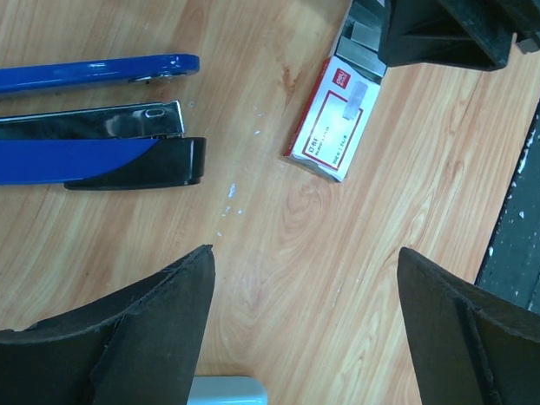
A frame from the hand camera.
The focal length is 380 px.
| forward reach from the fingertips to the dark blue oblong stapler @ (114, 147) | 5cm |
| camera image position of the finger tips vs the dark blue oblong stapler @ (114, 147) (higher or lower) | Lower |
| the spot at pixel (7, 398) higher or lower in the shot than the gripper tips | Lower |
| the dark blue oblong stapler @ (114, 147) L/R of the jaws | Left |
